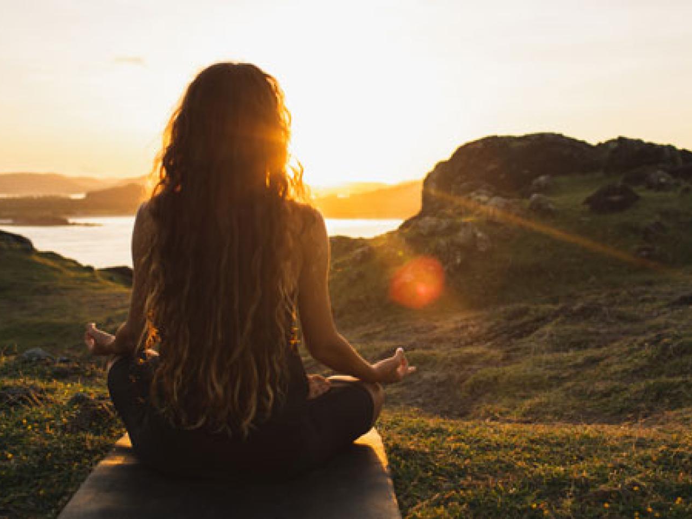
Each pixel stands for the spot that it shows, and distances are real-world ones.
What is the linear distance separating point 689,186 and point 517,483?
871 inches

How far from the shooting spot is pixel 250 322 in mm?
3293

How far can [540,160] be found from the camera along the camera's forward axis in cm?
3243

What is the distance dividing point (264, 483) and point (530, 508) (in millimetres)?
1895

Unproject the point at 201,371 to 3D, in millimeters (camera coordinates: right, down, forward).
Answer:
(-868, 680, 3370)

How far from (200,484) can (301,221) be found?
6.41ft

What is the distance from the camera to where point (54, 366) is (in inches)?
395

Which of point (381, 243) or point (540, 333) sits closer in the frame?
point (540, 333)

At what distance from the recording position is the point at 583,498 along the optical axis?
4.00m

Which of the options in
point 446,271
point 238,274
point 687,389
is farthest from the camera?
point 446,271

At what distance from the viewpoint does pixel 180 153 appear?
3.34m

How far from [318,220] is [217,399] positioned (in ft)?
4.19

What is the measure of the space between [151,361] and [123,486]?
855 millimetres

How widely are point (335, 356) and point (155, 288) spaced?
4.31 feet

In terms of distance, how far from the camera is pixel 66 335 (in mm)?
18686

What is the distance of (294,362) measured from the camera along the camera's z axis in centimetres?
370

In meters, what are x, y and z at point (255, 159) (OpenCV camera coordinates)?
(-0.53, -0.59, 3.26)

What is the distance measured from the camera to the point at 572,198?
23.4 metres

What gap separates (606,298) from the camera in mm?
14526

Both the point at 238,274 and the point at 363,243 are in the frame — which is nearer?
the point at 238,274

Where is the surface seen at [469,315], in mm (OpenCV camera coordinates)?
(3643, 1644, 16053)

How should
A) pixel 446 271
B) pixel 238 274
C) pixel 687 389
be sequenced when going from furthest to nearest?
pixel 446 271 → pixel 687 389 → pixel 238 274

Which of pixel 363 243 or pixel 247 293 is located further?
pixel 363 243
